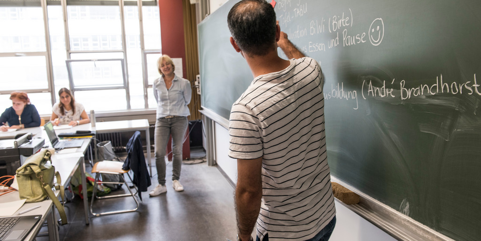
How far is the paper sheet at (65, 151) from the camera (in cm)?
300.8
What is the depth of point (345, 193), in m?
1.42
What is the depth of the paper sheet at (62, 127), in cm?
410.2
